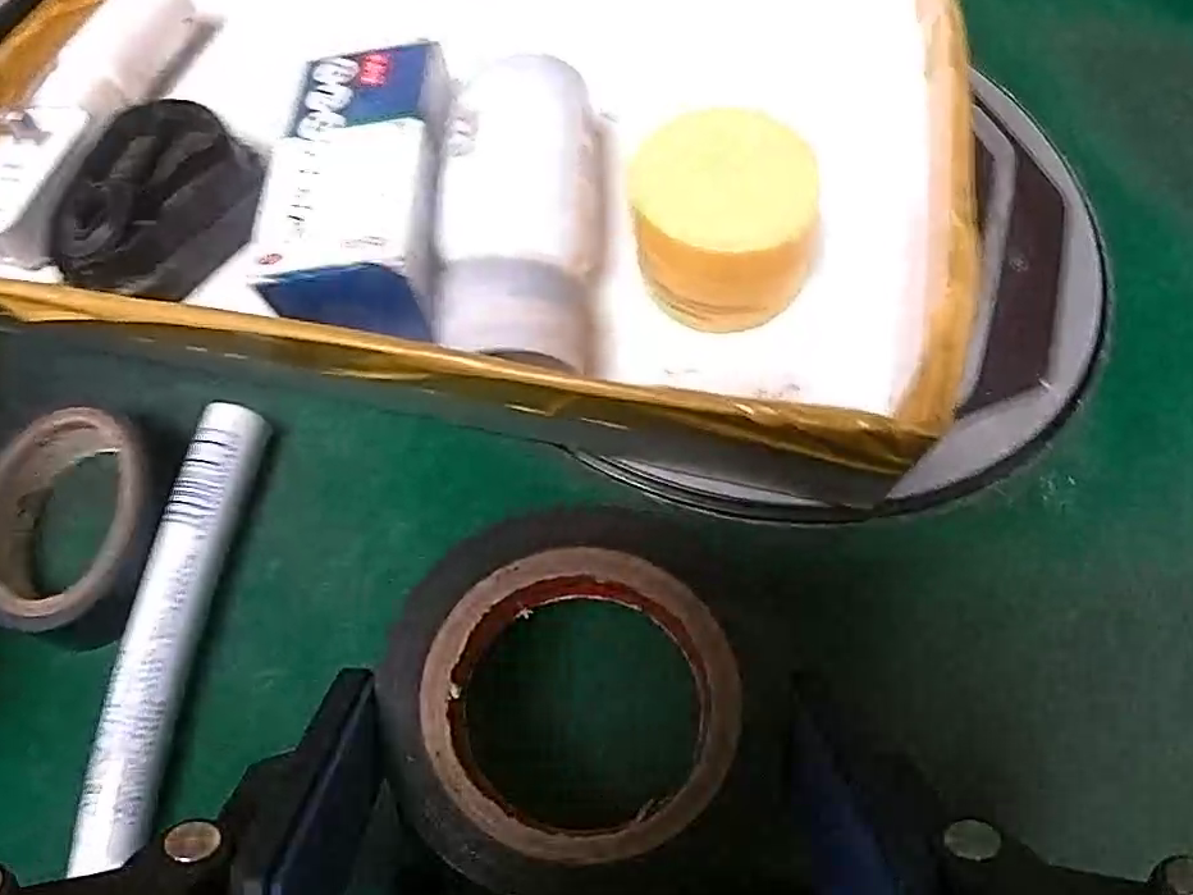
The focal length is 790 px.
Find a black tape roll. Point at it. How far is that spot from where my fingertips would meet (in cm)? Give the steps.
Where the fingertips would meet: at (591, 693), depth ≈ 12.9 cm
Black tape roll: at (696, 838), depth ≈ 10.9 cm
Forward = object depth − fingertip depth = 10.9 − 12.9 = -2.0 cm
Right of the fingertips ≈ 1.6 cm
Down from the fingertips ≈ 1.8 cm
Total distance = √(forward² + right² + down²) = √((-2.0)² + 1.6² + 1.8²) = 3.1 cm
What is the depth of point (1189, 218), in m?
0.189
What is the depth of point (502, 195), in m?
0.156
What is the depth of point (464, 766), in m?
0.111
